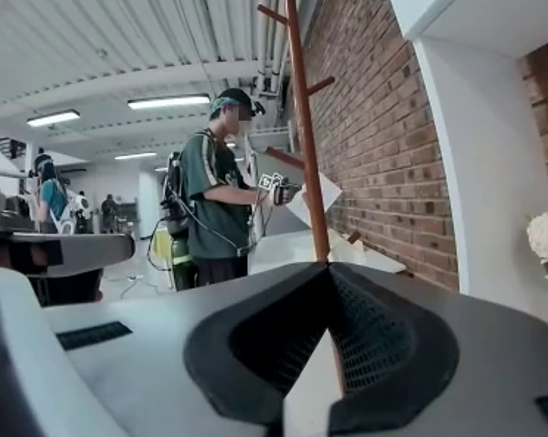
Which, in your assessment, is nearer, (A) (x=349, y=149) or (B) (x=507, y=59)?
(B) (x=507, y=59)

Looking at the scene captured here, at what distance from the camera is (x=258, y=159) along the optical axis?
2.282 metres

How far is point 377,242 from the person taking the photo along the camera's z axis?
41.50 inches

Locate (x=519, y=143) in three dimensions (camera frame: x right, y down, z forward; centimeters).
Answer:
(34.1, -8.2, 18.3)

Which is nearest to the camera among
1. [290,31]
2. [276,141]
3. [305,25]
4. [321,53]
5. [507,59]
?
[507,59]

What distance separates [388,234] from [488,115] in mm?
824

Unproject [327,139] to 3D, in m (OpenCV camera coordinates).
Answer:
(0.391, -0.586, 1.549)

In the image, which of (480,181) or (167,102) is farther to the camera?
(167,102)

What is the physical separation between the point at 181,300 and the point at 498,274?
331 mm

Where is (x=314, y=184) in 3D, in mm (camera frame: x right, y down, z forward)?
(86, -71, 472)

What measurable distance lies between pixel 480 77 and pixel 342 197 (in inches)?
51.20

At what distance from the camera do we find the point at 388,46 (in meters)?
0.585

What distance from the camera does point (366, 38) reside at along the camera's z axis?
714mm

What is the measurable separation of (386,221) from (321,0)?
1.602 meters

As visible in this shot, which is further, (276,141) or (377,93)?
(276,141)

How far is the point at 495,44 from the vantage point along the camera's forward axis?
149 millimetres

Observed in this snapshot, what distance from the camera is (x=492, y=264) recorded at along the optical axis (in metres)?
0.199

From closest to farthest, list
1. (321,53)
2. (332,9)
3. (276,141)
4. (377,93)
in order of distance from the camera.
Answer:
(377,93) < (332,9) < (321,53) < (276,141)

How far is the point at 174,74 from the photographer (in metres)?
2.647

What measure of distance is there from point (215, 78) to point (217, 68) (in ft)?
0.561

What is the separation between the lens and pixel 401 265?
81.0 centimetres

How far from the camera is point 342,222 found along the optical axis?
61.26 inches

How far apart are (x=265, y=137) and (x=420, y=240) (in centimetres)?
250.1
